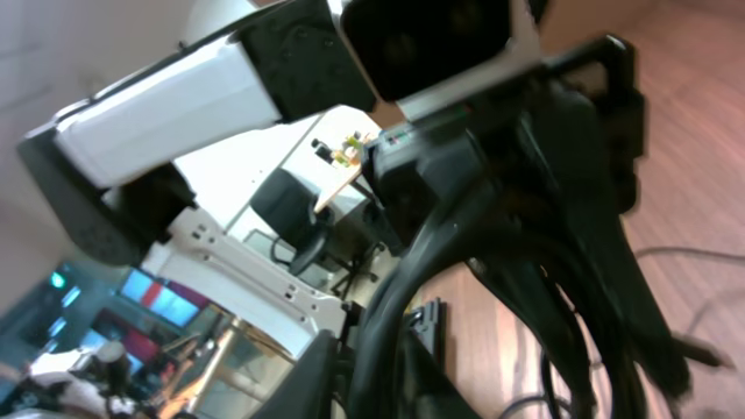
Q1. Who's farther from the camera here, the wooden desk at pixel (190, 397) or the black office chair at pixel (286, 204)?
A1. the black office chair

